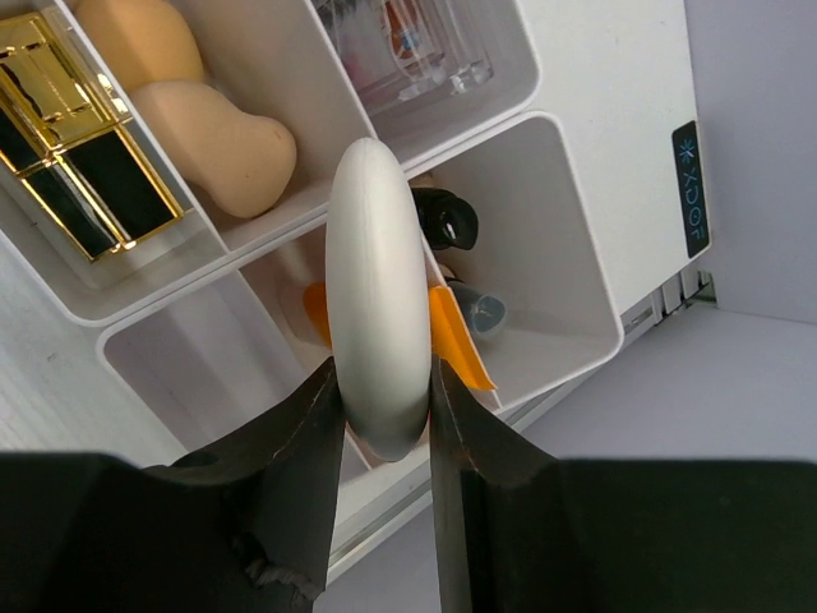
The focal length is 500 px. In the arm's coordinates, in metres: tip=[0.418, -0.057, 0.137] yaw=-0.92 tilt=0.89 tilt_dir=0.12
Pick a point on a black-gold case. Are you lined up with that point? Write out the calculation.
Black-gold case: at (70, 121)
Where the gripper would land if lowered vertically: (269, 314)
Offset right in the image ≈ -0.076 m
Offset up in the image ≈ 0.075 m
Image right, in the arm's axes = (cos(yaw), sin(yaw)) = (cos(-0.92), sin(-0.92)) = (0.606, -0.796)
Image up, in the arm's axes = (-sin(yaw), cos(yaw)) = (0.796, 0.606)
Move = offset right × image right + offset up × image up = -0.076 × (0.606, -0.796) + 0.075 × (0.796, 0.606) = (0.014, 0.106) m
New position = tip + move = (0.418, -0.057) + (0.014, 0.106) = (0.432, 0.049) m
Distance to move = √(0.014² + 0.106²) = 0.107 m
Lined up (within 0.02 m)? 0.107 ≥ 0.02, so no
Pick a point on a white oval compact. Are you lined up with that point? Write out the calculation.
White oval compact: at (374, 281)
Where the gripper would land if lowered vertically: (269, 314)
Offset right in the image ≈ -0.026 m (as if seen from straight overhead; perspective puts the point's pixel right of the landing spot)
Offset up in the image ≈ 0.031 m
Image right, in the arm's axes = (cos(yaw), sin(yaw)) = (cos(-0.92), sin(-0.92)) = (0.606, -0.796)
Image up, in the arm's axes = (-sin(yaw), cos(yaw)) = (0.796, 0.606)
Move = offset right × image right + offset up × image up = -0.026 × (0.606, -0.796) + 0.031 × (0.796, 0.606) = (0.009, 0.039) m
New position = tip + move = (0.418, -0.057) + (0.009, 0.039) = (0.427, -0.018) m
Distance to move = √(0.009² + 0.039²) = 0.040 m
Lined up (within 0.02 m)? 0.040 ≥ 0.02, so no
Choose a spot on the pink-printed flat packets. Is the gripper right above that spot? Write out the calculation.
Pink-printed flat packets: at (409, 51)
Where the gripper would land if lowered vertically: (269, 314)
Offset right in the image ≈ 0.014 m
Offset up in the image ≈ 0.096 m
Image right, in the arm's axes = (cos(yaw), sin(yaw)) = (cos(-0.92), sin(-0.92)) = (0.606, -0.796)
Image up, in the arm's axes = (-sin(yaw), cos(yaw)) = (0.796, 0.606)
Move = offset right × image right + offset up × image up = 0.014 × (0.606, -0.796) + 0.096 × (0.796, 0.606) = (0.085, 0.047) m
New position = tip + move = (0.418, -0.057) + (0.085, 0.047) = (0.503, -0.010) m
Distance to move = √(0.085² + 0.047²) = 0.097 m
Lined up (within 0.02 m)? 0.097 ≥ 0.02, so no
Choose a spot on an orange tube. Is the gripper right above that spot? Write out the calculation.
Orange tube: at (456, 342)
Where the gripper would land if lowered vertically: (269, 314)
Offset right in the image ≈ 0.030 m
Offset up in the image ≈ 0.005 m (as if seen from straight overhead; perspective puts the point's pixel below the landing spot)
Image right, in the arm's axes = (cos(yaw), sin(yaw)) = (cos(-0.92), sin(-0.92)) = (0.606, -0.796)
Image up, in the arm's axes = (-sin(yaw), cos(yaw)) = (0.796, 0.606)
Move = offset right × image right + offset up × image up = 0.030 × (0.606, -0.796) + 0.005 × (0.796, 0.606) = (0.022, -0.021) m
New position = tip + move = (0.418, -0.057) + (0.022, -0.021) = (0.440, -0.078) m
Distance to move = √(0.022² + (-0.021)²) = 0.030 m
Lined up (within 0.02 m)? 0.030 ≥ 0.02, so no
